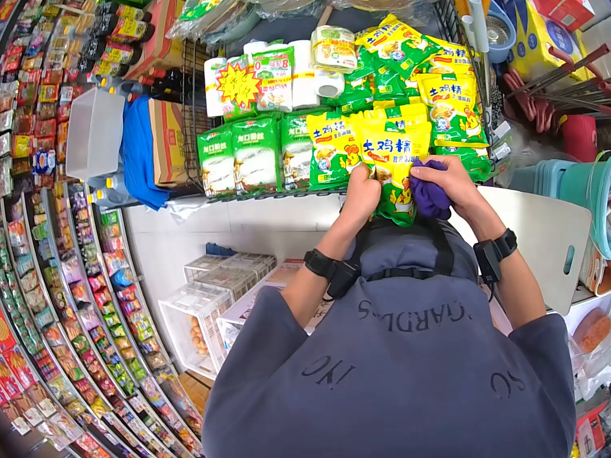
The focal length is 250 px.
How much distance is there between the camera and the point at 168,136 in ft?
2.09

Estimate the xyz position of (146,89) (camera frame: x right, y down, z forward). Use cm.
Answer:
(-61.7, -54.3, 69.9)

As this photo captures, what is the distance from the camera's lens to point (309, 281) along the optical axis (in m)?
0.42

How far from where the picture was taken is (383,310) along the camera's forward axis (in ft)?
1.02

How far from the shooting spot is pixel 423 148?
1.245ft

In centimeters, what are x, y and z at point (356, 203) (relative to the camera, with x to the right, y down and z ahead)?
(8.2, -4.1, 39.3)

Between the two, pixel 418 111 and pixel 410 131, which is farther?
pixel 418 111

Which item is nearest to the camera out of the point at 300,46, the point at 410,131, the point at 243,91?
the point at 410,131

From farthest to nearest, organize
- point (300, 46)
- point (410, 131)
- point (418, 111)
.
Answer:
point (300, 46) > point (418, 111) > point (410, 131)

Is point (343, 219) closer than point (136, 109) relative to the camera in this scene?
Yes

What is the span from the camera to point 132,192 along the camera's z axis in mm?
683

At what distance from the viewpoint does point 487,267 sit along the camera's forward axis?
299 millimetres

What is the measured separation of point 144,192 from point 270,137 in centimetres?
44.6

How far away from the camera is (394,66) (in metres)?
0.45

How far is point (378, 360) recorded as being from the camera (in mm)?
210

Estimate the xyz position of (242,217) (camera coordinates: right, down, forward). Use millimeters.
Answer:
(-398, -73, 1526)

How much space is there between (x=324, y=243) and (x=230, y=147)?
1.355 ft

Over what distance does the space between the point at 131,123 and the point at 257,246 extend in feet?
3.52

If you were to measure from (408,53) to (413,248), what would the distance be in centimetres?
44.0

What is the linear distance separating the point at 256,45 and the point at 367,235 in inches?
23.45

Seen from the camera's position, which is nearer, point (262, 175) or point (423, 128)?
point (423, 128)

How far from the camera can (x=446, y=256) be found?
1.191 ft

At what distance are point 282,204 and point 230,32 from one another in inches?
37.46
